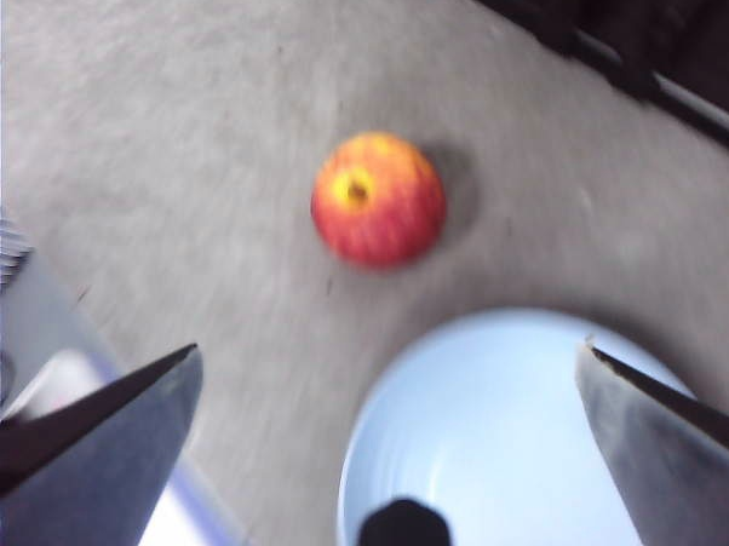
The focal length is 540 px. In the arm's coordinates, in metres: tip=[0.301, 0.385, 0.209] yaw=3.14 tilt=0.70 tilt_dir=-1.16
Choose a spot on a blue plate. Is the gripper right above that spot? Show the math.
Blue plate: at (509, 426)
Going straight down, the gripper lands at: (502, 383)
Offset right in the image: about 0.002 m
Offset up in the image: about -0.023 m
Image right, in the arm's axes = (cos(yaw), sin(yaw)) = (cos(3.14), sin(3.14)) = (-1.000, 0.002)
Image up, in the arm's axes = (-sin(yaw), cos(yaw)) = (-0.002, -1.000)
Move = offset right * image right + offset up * image up = 0.002 * (-1.000, 0.002) + (-0.023) * (-0.002, -1.000) = (-0.002, 0.023) m
New position = tip + move = (0.301, 0.385) + (-0.002, 0.023) = (0.299, 0.408) m
Distance to move = sqrt((-0.002)^2 + 0.023^2) = 0.023 m
Lined up (within 0.02 m)? 0.023 >= 0.02, so no
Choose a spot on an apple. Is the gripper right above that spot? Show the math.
Apple: at (378, 200)
Going straight down, the gripper lands at: (502, 383)
Offset right in the image: about -0.052 m
Offset up in the image: about 0.092 m
Image right, in the arm's axes = (cos(yaw), sin(yaw)) = (cos(3.14), sin(3.14)) = (-1.000, 0.002)
Image up, in the arm's axes = (-sin(yaw), cos(yaw)) = (-0.002, -1.000)
Move = offset right * image right + offset up * image up = -0.052 * (-1.000, 0.002) + 0.092 * (-0.002, -1.000) = (0.052, -0.092) m
New position = tip + move = (0.301, 0.385) + (0.052, -0.092) = (0.353, 0.293) m
Distance to move = sqrt(0.052^2 + (-0.092)^2) = 0.106 m
Lined up (within 0.02 m)? 0.106 >= 0.02, so no
